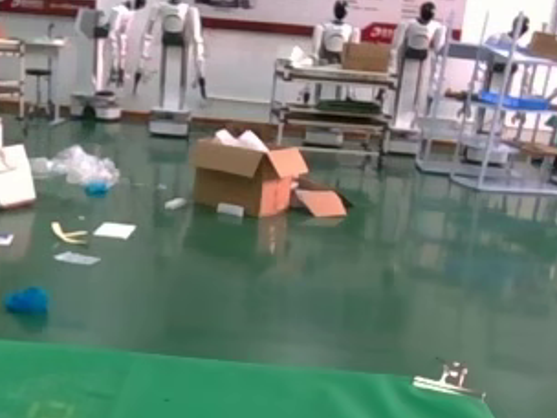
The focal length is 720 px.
The camera's distance to pixel (286, 358) comes out to 263 centimetres.
The distance of pixel (523, 356) from pixel (310, 37) is about 425 centimetres.
By my estimate, pixel (523, 356) is 296 centimetres from the camera.
Seen from the camera, pixel (109, 44) lies at a depth of 644 centimetres.
Along the camera's viewing axis, pixel (120, 220) is 402 centimetres out.
The camera sees pixel (449, 142) at a depth of 659 centimetres.
